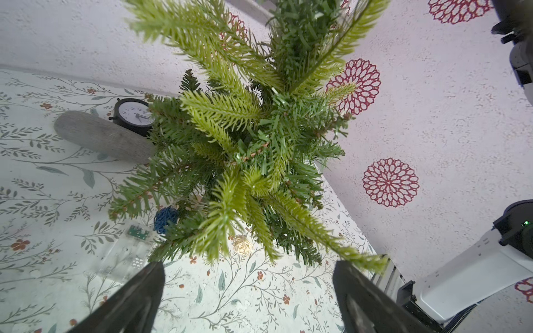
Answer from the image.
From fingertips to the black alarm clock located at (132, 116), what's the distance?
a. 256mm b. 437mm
b.
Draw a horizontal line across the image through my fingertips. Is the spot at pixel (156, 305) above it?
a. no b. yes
a.
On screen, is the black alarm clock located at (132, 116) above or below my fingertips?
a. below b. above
b.
